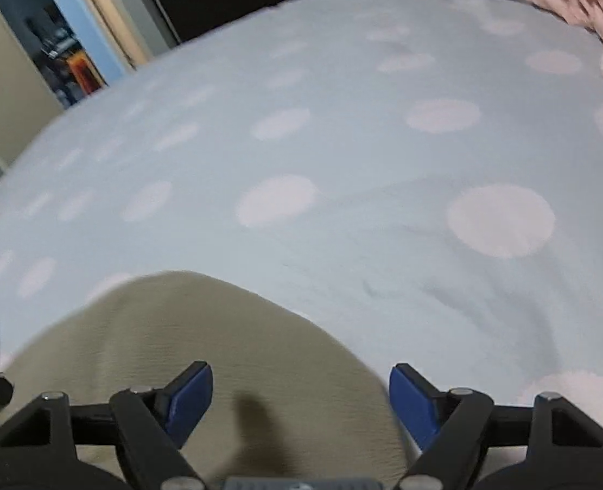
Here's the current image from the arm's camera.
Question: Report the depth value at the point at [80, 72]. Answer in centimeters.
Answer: Depth: 321.2 cm.

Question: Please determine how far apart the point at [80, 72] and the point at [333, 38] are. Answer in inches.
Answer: About 141.6 in.

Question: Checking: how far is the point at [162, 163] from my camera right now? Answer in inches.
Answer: Depth: 20.2 in.

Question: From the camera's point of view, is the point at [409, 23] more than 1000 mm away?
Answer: No

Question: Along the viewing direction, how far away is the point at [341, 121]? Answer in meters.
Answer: 0.415 m from the camera.

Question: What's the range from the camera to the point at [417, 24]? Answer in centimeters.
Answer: Its depth is about 57.3 cm.

